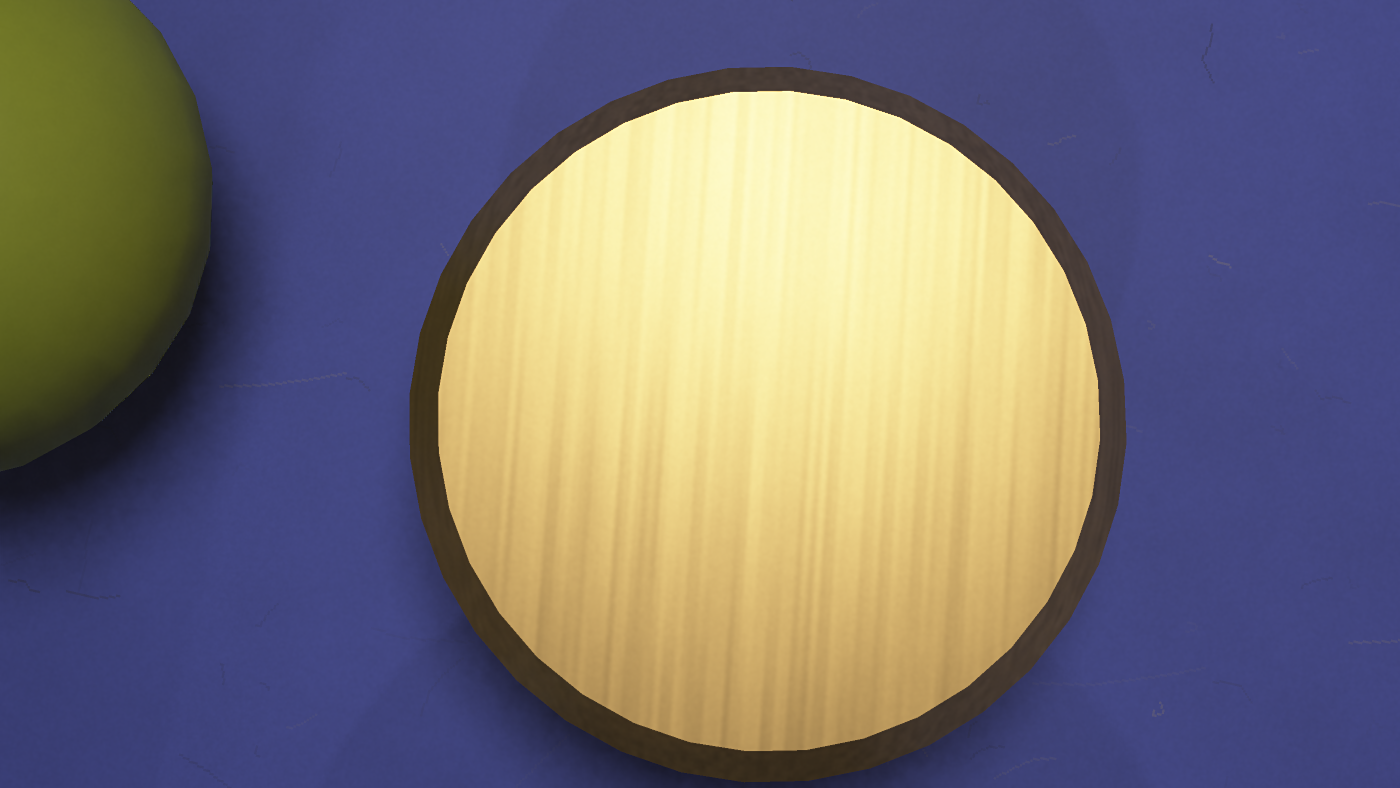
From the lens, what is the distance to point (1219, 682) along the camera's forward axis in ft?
0.79

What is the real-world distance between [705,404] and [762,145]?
31 mm

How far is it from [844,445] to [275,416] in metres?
0.08

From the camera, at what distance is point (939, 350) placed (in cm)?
21.0

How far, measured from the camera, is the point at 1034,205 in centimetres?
21.3

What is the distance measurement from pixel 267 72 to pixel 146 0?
2.0 centimetres

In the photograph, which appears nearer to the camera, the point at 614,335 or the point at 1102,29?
the point at 614,335

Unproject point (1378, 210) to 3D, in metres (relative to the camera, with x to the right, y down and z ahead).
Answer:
(0.093, -0.025, 0.247)

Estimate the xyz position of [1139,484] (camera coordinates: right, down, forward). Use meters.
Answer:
(0.059, 0.012, 0.244)

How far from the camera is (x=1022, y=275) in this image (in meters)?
0.21

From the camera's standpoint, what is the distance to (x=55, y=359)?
199mm

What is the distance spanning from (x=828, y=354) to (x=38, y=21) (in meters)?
0.10

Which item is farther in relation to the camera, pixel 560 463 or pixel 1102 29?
pixel 1102 29

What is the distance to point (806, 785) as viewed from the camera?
9.46 inches

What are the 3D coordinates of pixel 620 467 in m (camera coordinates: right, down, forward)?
(-0.009, 0.009, 0.209)

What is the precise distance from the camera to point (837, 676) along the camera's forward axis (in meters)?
0.21

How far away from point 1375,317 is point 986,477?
7.2cm

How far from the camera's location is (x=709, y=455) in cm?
20.9

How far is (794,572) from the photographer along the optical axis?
8.18 inches

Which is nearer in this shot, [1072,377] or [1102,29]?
[1072,377]
